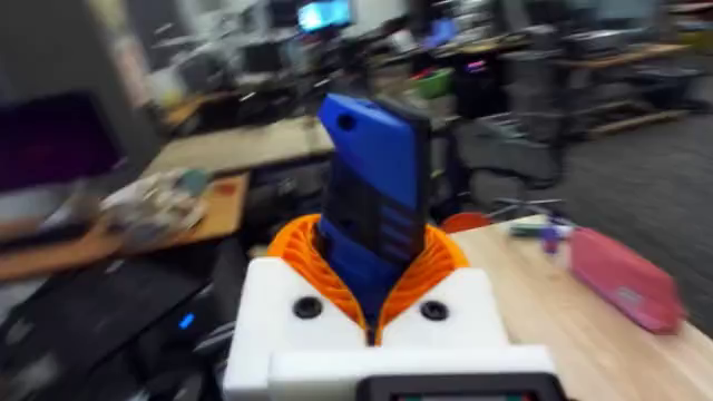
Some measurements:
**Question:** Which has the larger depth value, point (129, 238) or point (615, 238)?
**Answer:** point (615, 238)

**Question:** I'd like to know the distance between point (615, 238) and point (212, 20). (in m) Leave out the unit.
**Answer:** 4.29

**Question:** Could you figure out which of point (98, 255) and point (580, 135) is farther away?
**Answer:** point (580, 135)

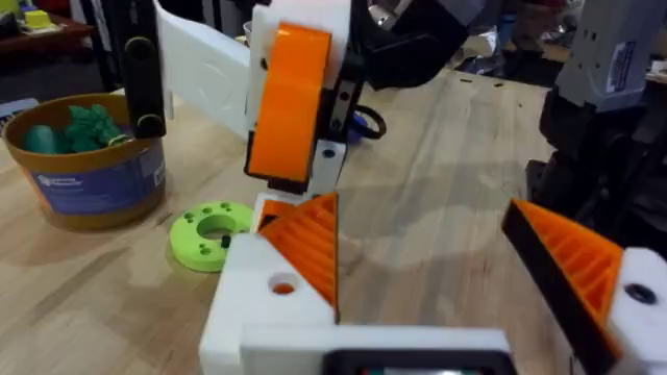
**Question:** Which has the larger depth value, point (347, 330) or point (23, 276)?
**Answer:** point (23, 276)

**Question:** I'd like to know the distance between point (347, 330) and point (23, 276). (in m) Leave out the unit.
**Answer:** 0.37

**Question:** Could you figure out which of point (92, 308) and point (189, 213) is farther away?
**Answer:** point (189, 213)

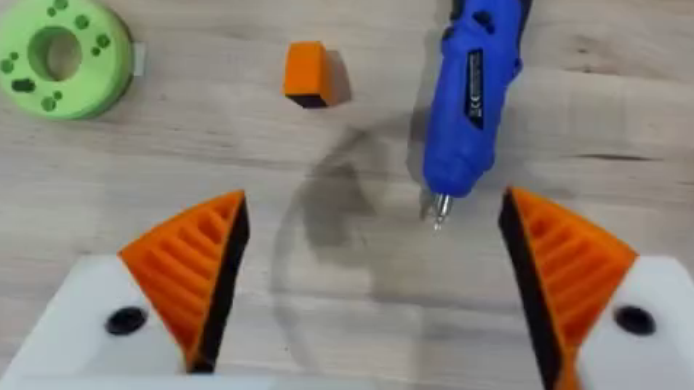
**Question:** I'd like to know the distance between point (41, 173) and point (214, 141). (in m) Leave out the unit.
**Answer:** 0.13

